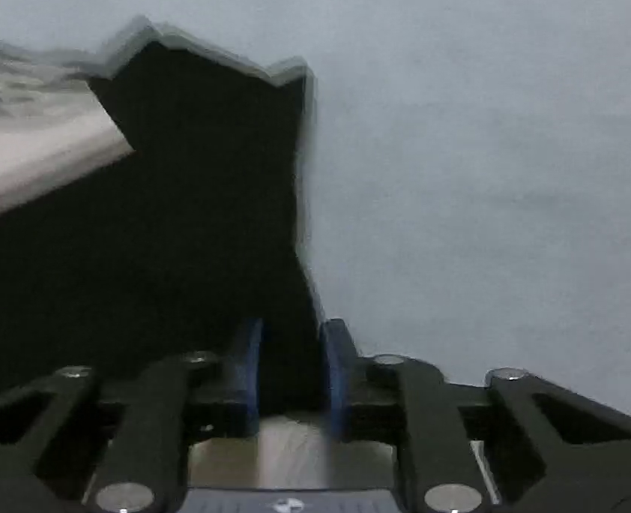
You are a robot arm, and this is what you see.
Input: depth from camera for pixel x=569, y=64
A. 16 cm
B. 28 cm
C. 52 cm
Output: B
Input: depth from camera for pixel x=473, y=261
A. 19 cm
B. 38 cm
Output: A
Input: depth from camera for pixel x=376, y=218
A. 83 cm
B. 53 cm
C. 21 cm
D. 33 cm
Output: C
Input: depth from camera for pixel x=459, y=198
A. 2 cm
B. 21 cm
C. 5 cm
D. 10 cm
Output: B
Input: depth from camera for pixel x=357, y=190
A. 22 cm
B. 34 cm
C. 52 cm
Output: A
